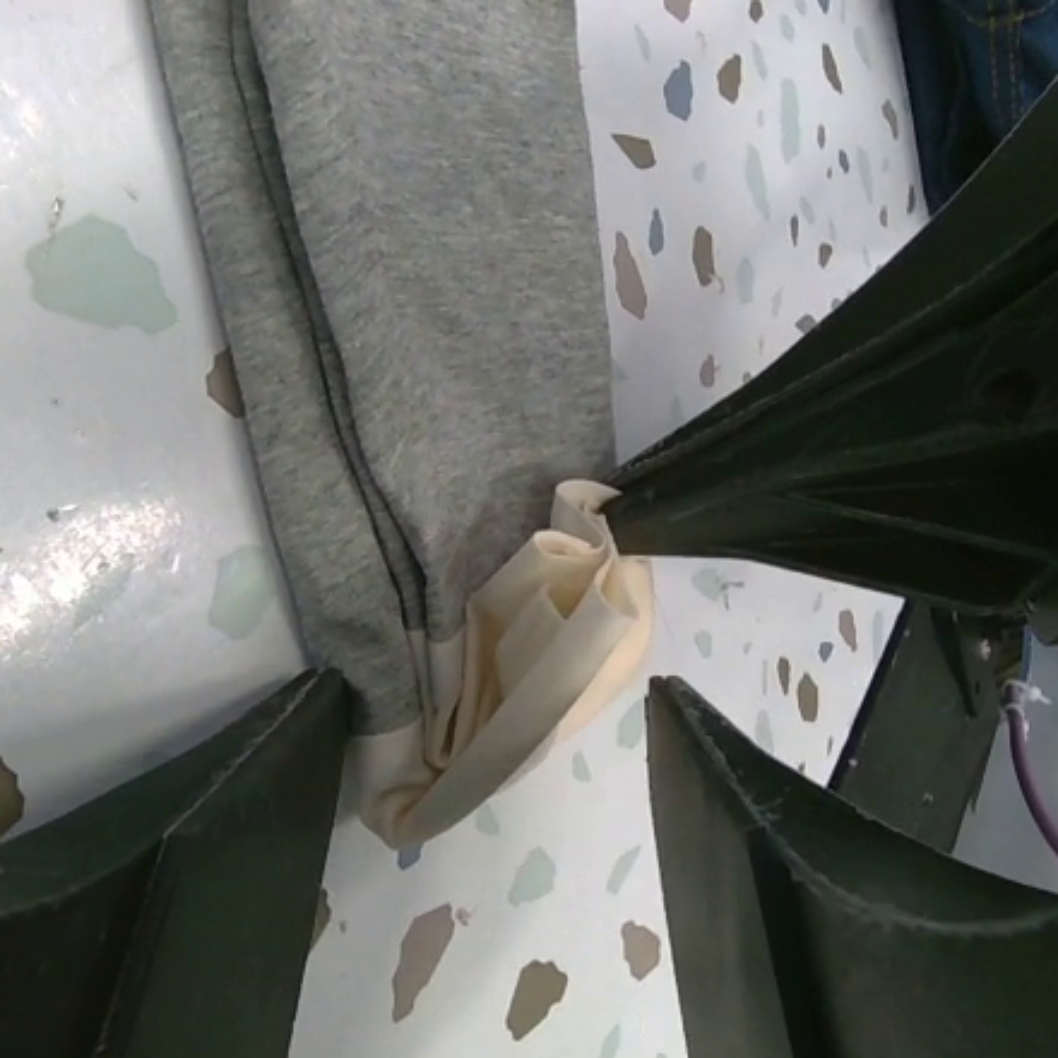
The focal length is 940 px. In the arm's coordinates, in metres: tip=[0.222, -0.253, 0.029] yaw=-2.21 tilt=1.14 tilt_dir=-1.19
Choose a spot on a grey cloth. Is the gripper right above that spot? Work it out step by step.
Grey cloth: pixel (381, 126)
Going straight down, the gripper lands at: (451, 691)
Error right in the picture ≈ -0.015 m
Error up in the picture ≈ 0.089 m
Picture right, in the arm's axes = (cos(yaw), sin(yaw)) = (cos(-2.21), sin(-2.21)) = (-0.597, -0.803)
Picture up, in the arm's axes = (-sin(yaw), cos(yaw)) = (0.803, -0.597)
Move = error right × picture right + error up × picture up = -0.015 × (-0.597, -0.803) + 0.089 × (0.803, -0.597) = (0.080, -0.041) m
Goal = tip + move = (0.222, -0.253) + (0.080, -0.041) = (0.302, -0.294) m
Distance to move = √(0.080² + (-0.041)²) = 0.090 m
Lined up (within 0.02 m)? 0.090 ≥ 0.02, so no
